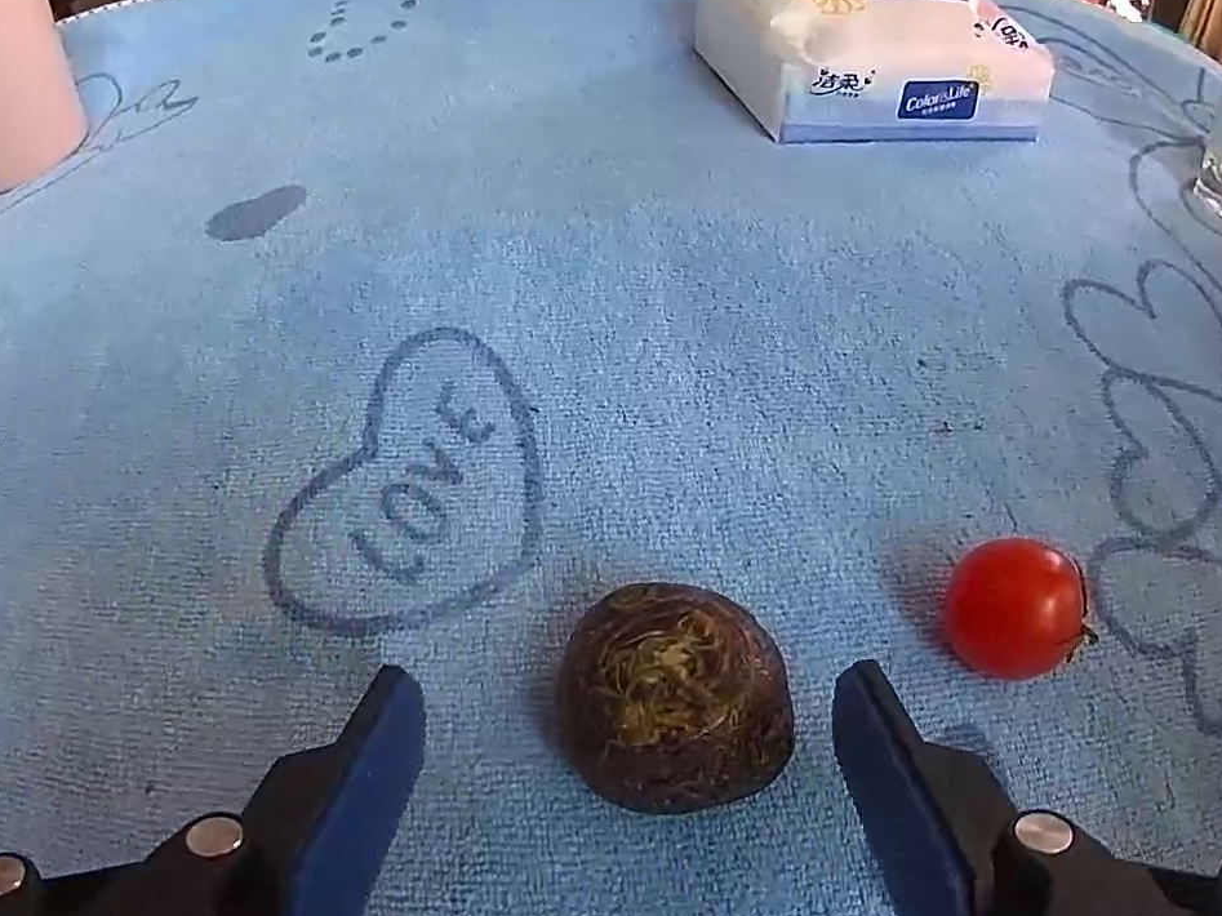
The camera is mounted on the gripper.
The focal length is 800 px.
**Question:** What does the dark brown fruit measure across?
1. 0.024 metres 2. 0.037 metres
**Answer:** 2.

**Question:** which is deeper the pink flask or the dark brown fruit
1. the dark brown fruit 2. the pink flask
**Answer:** 2.

